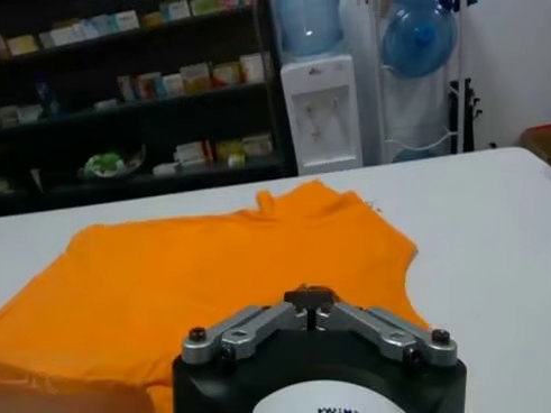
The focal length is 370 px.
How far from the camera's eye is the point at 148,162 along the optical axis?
216.3 centimetres

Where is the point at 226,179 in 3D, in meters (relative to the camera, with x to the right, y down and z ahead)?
(-0.277, -0.155, 2.089)

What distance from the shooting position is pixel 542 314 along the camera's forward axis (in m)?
0.318

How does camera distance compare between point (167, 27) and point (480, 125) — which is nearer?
point (167, 27)

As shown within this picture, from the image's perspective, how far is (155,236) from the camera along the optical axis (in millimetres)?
598

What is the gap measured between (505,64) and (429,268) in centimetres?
175.6

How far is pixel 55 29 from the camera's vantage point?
175.4 cm

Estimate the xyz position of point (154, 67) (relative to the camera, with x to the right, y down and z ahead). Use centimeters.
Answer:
(-63.6, -72.8, 195.1)

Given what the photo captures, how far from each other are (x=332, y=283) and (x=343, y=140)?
4.253 feet

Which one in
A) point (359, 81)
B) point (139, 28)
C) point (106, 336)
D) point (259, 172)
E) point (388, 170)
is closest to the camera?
point (106, 336)

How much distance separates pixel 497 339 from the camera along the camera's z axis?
30.7 centimetres

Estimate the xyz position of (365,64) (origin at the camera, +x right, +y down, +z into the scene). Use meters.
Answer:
(0.441, -0.695, 1.784)

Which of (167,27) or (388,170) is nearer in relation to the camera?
(388,170)

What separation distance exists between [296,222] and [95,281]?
0.295 metres

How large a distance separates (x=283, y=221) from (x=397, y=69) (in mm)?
1174

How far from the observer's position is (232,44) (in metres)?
1.844

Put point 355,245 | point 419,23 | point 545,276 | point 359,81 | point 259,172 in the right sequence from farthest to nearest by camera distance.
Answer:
point 259,172
point 359,81
point 419,23
point 355,245
point 545,276

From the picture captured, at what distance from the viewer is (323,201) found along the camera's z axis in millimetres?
588

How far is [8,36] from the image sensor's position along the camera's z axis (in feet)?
6.476

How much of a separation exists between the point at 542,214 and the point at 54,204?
232.2 cm

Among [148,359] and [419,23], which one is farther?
[419,23]

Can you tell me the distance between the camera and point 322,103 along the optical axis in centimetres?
155.5

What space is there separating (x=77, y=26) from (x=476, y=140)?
202.4 cm
